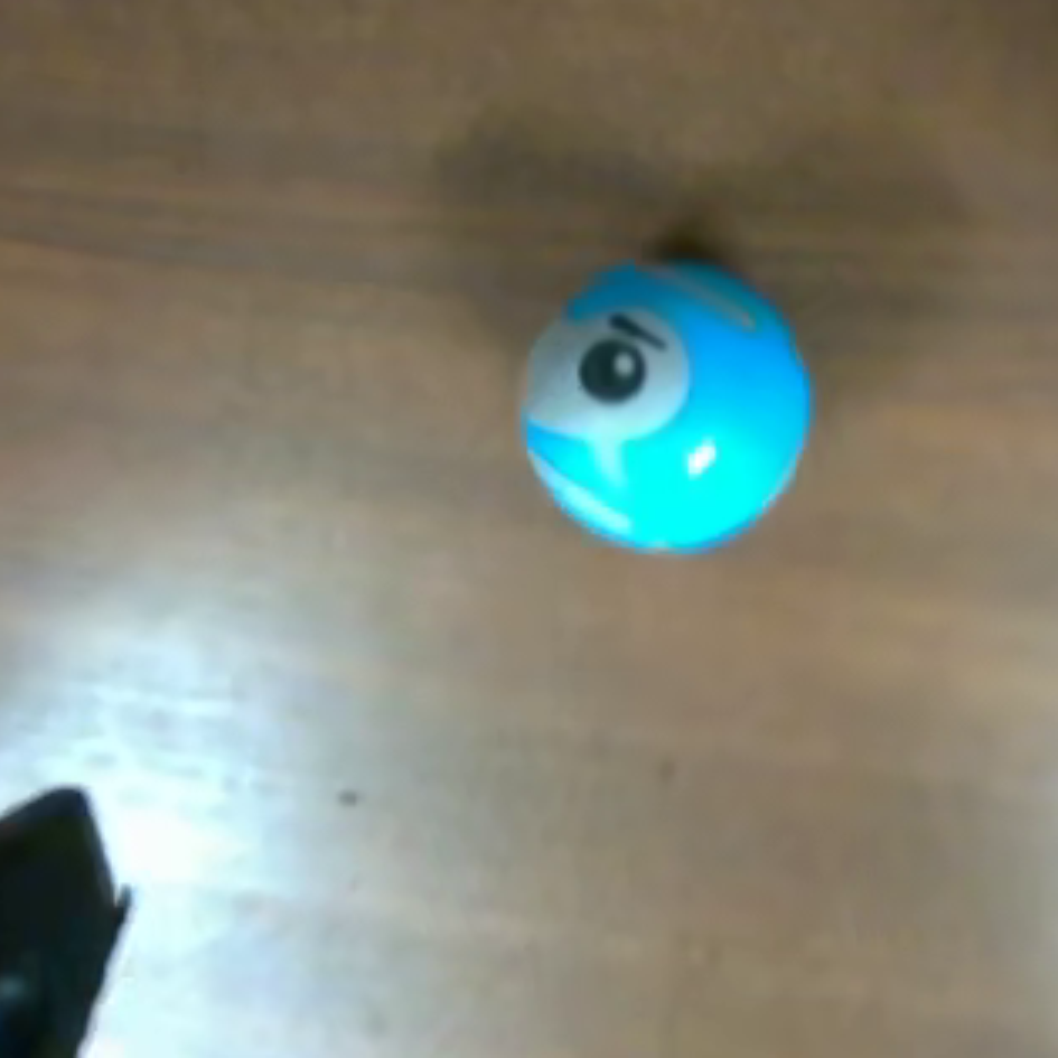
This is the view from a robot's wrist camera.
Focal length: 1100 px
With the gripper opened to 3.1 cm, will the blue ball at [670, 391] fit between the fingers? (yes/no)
no

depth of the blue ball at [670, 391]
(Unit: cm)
The blue ball at [670, 391] sits about 20.4 cm away.

